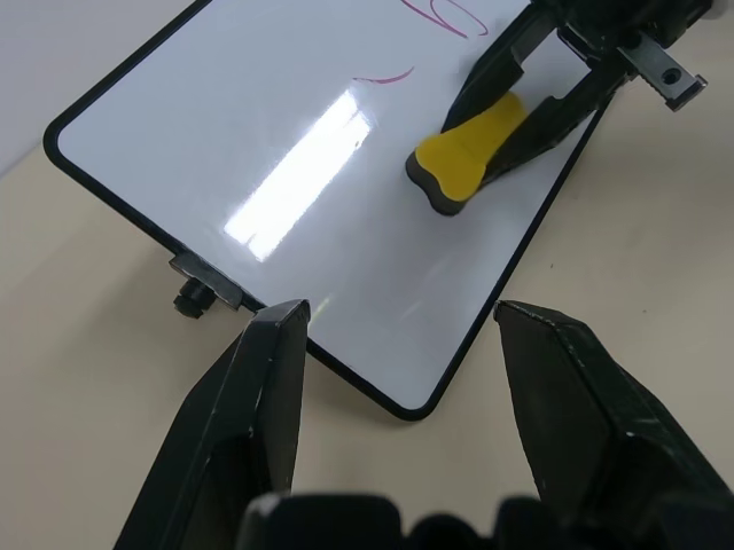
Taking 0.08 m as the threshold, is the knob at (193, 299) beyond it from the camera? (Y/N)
Y
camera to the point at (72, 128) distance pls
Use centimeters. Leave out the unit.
16.6
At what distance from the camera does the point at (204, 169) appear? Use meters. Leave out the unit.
0.178
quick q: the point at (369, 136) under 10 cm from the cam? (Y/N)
N
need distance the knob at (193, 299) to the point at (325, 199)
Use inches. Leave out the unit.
2.7
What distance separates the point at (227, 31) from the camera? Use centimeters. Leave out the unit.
19.7
